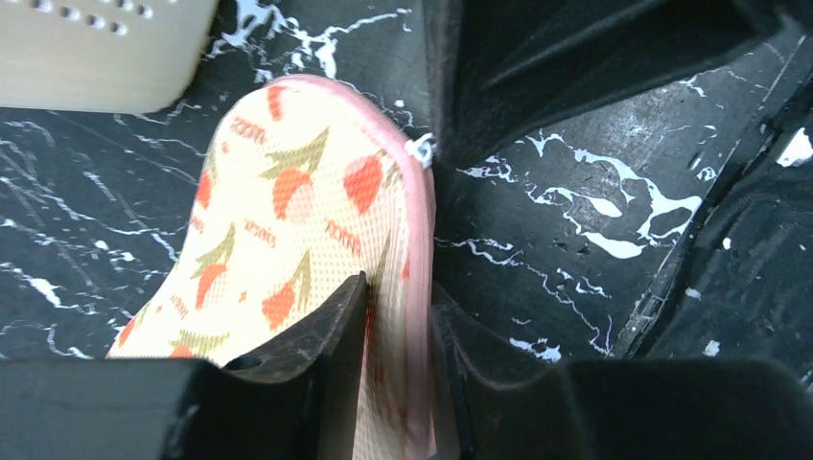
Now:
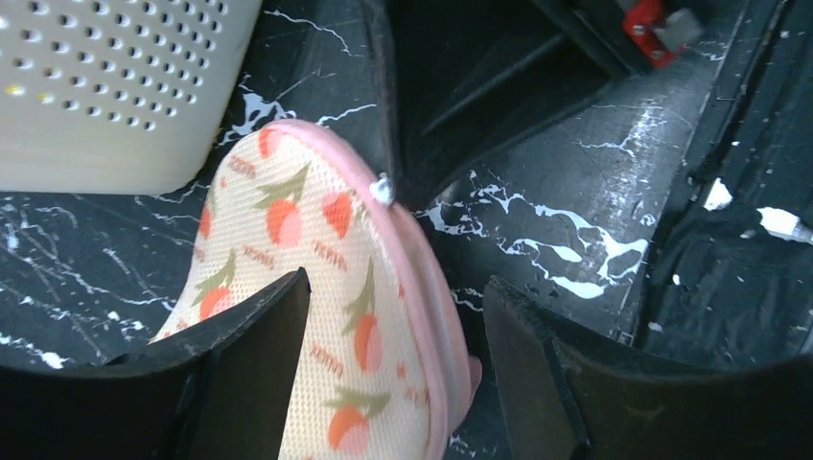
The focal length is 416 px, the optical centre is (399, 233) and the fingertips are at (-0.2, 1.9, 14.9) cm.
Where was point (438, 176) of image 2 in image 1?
[494, 136]
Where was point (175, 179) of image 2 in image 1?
[159, 97]
